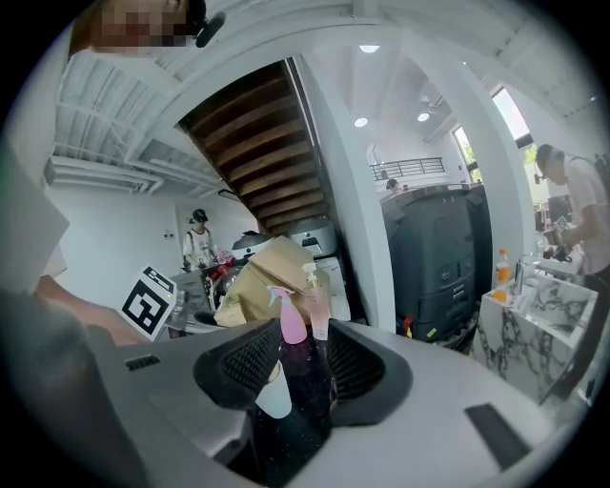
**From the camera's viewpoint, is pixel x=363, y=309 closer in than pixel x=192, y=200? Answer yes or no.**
yes

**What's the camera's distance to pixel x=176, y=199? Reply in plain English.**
Somewhere near 6.9 feet.

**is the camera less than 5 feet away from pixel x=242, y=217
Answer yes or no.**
no

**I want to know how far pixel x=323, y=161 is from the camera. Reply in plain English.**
Somewhere near 6.7 feet.

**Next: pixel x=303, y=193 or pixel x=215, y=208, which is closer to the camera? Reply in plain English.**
The nearer one is pixel x=303, y=193.

